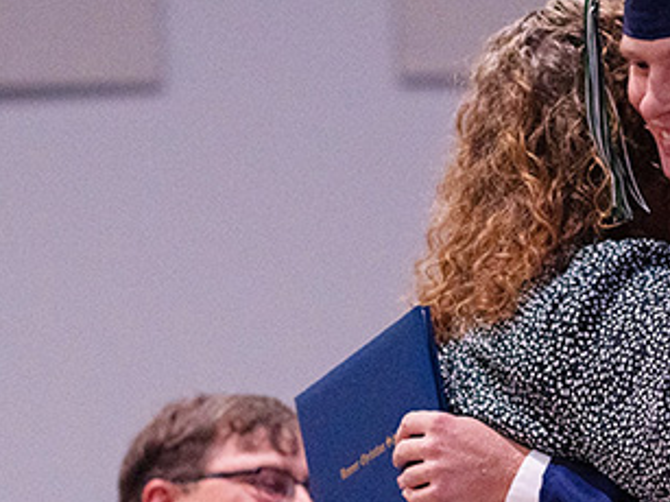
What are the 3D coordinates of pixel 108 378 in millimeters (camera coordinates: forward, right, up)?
(13332, -735, -414)

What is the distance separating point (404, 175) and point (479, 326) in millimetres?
9170

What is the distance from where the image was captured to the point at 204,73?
1352 centimetres

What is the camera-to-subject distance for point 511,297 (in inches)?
171

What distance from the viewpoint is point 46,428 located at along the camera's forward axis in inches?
523

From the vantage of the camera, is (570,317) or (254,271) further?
(254,271)

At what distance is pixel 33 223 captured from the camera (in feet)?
44.0

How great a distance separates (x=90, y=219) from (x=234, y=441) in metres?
6.60

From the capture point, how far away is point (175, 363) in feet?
43.9

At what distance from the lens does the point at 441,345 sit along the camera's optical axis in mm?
4568

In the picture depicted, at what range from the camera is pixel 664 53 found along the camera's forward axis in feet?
14.1

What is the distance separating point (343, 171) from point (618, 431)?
9530mm

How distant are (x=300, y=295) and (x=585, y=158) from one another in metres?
8.98

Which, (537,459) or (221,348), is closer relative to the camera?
(537,459)

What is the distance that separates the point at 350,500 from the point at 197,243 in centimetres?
880

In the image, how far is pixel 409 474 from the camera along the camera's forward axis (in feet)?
14.1

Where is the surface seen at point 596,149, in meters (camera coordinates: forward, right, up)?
(4.44, 0.28, 0.11)

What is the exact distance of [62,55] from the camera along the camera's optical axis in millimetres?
13427

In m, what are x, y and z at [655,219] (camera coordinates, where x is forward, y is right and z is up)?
(4.65, 0.36, 0.04)

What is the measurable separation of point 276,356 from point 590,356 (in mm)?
9334
